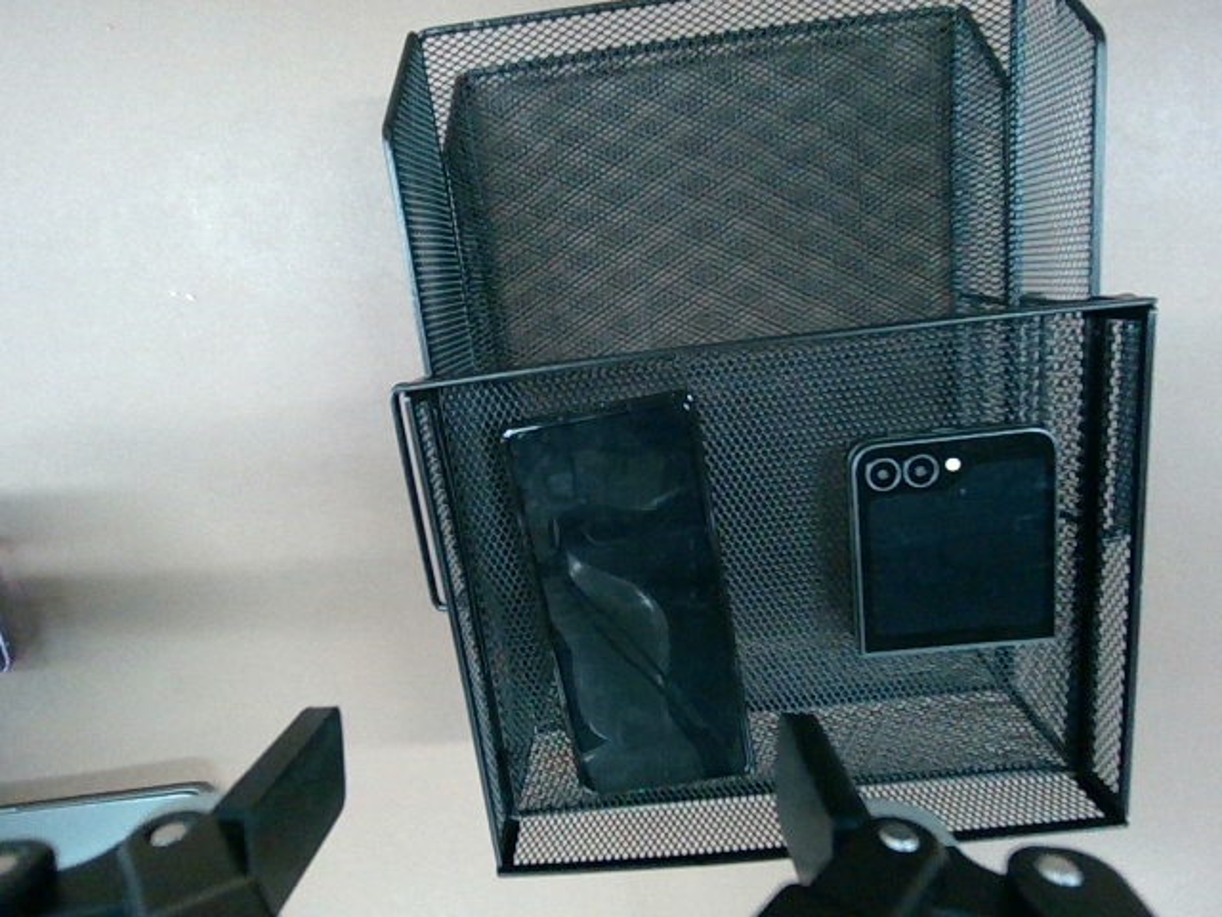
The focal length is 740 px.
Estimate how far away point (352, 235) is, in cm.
38.4
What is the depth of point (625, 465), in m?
0.26
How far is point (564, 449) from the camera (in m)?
0.26
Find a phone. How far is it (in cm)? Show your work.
Pixel: (951, 511)
Opposite edges: (852, 546), (1054, 535)
Span in the image = sqrt((1054 - 852)**2 + (546 - 535)**2) = 202 px
Real span ~ 7.1 cm
Depth = focal length * real span / span in the image = 740 * 7.1 / 202 = 26.0 cm
